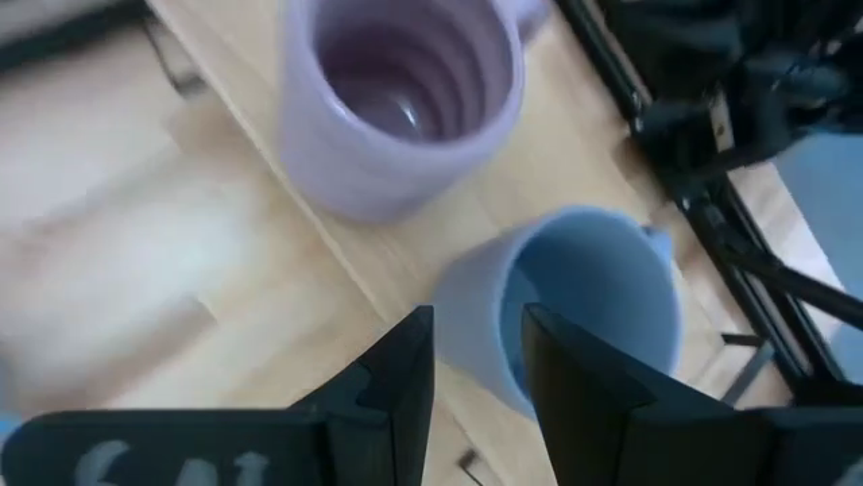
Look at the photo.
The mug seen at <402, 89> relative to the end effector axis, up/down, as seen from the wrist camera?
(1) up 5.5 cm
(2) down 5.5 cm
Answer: 1
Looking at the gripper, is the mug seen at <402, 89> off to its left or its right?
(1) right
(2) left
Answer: 2
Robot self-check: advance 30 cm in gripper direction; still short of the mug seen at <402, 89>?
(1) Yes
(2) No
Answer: 2
